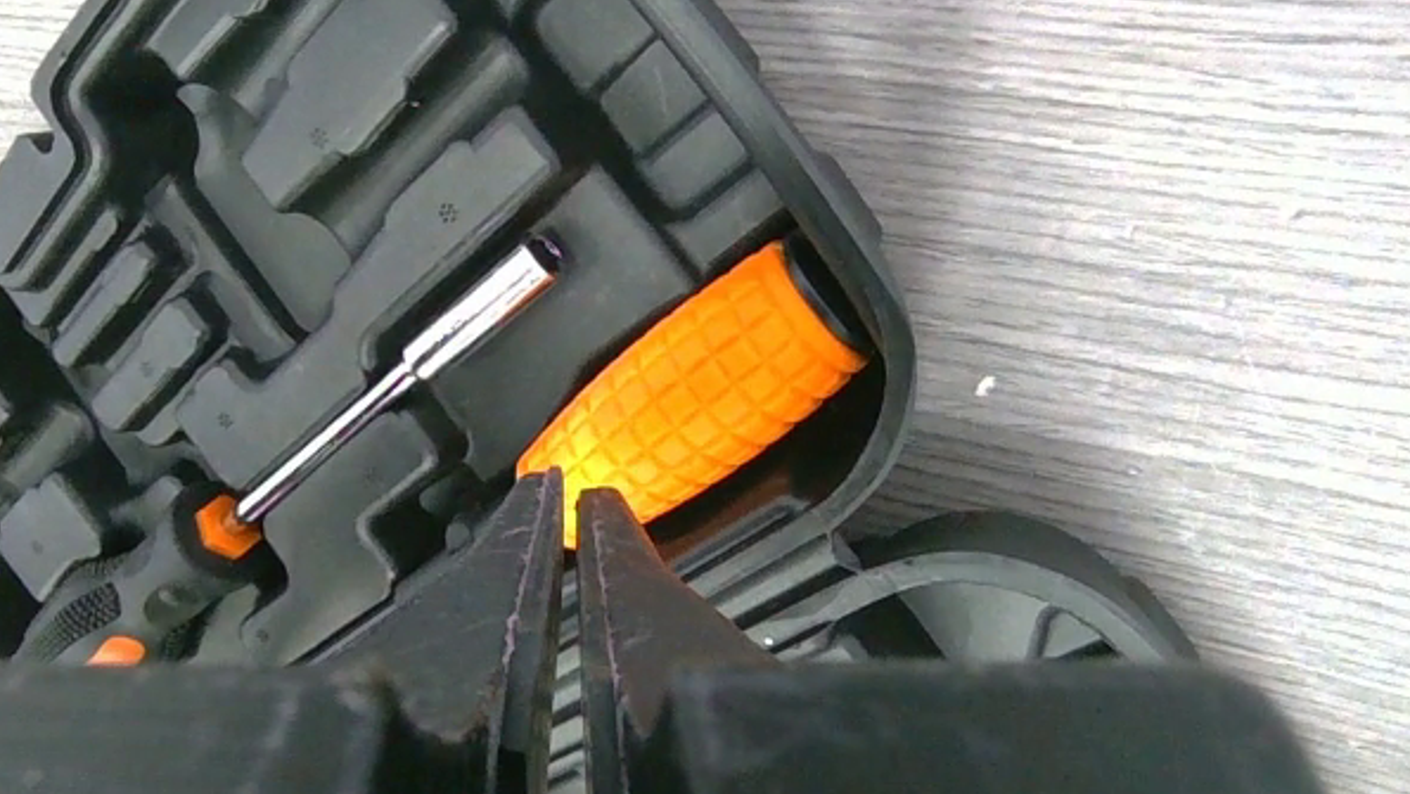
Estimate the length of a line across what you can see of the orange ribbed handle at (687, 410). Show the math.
True size ≈ 2.5 cm
Opposite edges: (637, 342), (732, 472)
Size in pixels = √((732 - 637)² + (472 - 342)²) = 161 px
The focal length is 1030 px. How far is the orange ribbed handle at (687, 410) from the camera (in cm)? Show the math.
Depth = focal length × true size / size in pixels = 1030 × 2.5 / 161 = 16.0 cm
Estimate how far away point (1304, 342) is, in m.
0.149
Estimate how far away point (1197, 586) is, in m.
0.166
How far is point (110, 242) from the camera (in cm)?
21.1
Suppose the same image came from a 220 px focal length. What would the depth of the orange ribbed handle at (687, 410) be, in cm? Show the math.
Depth = focal length × true size / size in pixels = 220 × 2.5 / 161 = 3.4 cm
